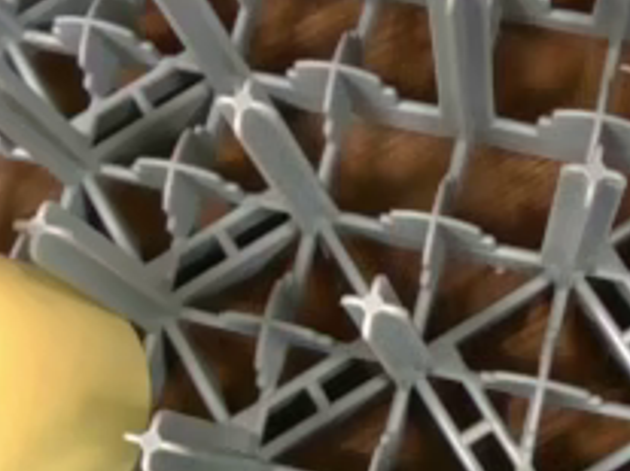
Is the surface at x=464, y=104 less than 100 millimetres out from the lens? no
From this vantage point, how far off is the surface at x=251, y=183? 298 millimetres.
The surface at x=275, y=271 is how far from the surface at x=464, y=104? Somewhere around 75 millimetres.
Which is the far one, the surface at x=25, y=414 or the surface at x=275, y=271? The surface at x=275, y=271, by depth.
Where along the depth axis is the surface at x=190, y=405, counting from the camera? I'd estimate 285 millimetres.
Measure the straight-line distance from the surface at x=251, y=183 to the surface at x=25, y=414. roughly 112 millimetres
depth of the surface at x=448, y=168 Somewhere near 298 millimetres.
